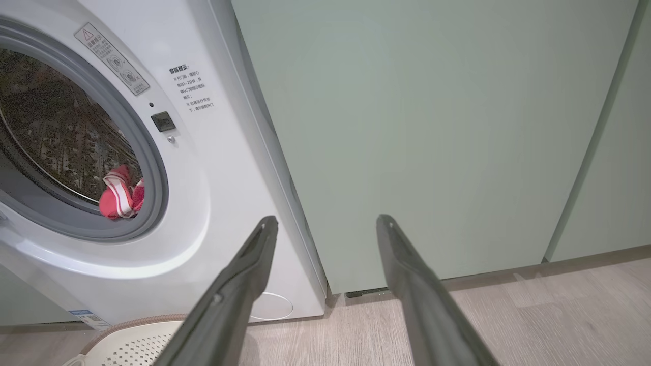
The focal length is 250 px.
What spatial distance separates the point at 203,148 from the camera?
322 mm

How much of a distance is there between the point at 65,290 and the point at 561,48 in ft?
3.183

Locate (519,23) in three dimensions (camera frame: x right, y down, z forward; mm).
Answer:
(209, -197, 257)

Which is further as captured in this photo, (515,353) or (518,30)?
(515,353)

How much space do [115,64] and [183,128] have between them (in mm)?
99

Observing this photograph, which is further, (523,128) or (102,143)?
(102,143)

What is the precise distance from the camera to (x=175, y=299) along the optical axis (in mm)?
531

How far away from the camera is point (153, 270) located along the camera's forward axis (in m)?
0.486

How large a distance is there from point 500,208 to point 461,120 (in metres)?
0.185

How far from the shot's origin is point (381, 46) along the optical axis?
0.270 meters

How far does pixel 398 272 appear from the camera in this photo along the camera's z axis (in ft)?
0.271

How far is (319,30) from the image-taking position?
0.853 feet

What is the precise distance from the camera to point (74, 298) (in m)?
0.549

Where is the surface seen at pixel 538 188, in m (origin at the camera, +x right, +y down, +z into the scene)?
(0.337, -0.025, 0.387)

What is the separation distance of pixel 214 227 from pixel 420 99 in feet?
1.172

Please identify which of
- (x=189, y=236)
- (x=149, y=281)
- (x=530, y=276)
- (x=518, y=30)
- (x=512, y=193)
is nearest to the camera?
(x=518, y=30)

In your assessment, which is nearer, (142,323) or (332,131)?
(332,131)

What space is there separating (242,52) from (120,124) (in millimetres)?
194

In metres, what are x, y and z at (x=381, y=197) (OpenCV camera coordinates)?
(0.086, -0.010, 0.390)

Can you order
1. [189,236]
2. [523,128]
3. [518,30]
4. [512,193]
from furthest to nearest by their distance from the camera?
[189,236] > [512,193] > [523,128] > [518,30]

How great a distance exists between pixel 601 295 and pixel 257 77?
782 mm

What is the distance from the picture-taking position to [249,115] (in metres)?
0.313

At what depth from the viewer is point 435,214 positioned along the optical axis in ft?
1.358
